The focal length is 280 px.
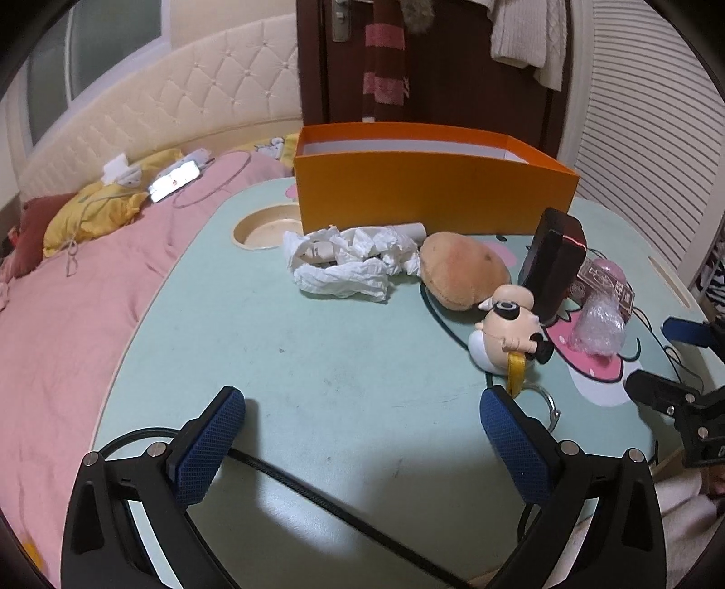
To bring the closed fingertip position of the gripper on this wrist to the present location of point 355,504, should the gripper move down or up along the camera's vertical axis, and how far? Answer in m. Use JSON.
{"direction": "down", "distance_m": 0.038}

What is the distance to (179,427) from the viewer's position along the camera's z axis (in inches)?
4.00

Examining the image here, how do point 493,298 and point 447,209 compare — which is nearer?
point 493,298

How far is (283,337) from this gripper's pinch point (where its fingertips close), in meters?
0.046

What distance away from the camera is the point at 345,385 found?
12.1 centimetres

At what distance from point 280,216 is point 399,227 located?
132mm

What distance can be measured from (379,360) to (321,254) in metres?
0.064

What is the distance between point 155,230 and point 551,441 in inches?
24.67

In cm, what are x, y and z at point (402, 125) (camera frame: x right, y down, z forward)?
(4.1, -18.7, 24.0)

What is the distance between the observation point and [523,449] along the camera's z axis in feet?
0.221

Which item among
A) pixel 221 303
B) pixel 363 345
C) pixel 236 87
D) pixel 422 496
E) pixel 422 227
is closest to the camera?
pixel 422 496

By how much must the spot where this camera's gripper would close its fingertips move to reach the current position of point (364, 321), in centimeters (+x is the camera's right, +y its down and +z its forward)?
(0.1, -2.8, 1.7)

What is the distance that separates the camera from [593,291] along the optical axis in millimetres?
137

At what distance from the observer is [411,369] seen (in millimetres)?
126

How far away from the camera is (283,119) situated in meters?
0.638

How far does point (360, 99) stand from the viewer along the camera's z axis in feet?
1.982

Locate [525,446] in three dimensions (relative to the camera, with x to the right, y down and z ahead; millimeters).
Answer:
(50, 42, 67)

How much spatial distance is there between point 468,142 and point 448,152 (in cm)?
2.8

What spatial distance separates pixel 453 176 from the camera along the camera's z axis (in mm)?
167

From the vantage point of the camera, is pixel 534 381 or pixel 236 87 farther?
pixel 236 87

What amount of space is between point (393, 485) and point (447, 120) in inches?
33.00

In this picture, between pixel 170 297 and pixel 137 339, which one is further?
pixel 170 297

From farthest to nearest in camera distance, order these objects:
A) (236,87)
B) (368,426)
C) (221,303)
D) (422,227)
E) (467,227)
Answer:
1. (236,87)
2. (467,227)
3. (422,227)
4. (221,303)
5. (368,426)

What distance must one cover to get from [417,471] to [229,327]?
0.122 metres

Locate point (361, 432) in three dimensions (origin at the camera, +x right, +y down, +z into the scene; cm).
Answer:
(0.0, 5.1, 10.5)

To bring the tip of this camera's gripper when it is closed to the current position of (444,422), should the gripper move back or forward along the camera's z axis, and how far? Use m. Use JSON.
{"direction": "back", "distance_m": 0.024}

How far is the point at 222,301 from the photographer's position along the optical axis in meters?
0.160
